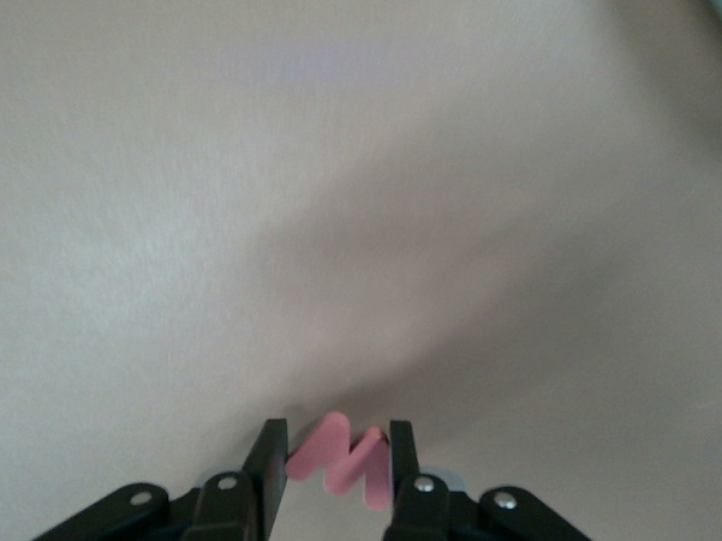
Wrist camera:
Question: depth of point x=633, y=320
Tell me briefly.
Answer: About 17.1 cm from the camera.

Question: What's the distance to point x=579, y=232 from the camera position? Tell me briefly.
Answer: 16.7 cm, roughly.

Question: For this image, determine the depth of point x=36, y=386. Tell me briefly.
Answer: Roughly 16.8 cm from the viewpoint.

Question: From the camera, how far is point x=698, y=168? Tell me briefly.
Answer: 16.6 cm.

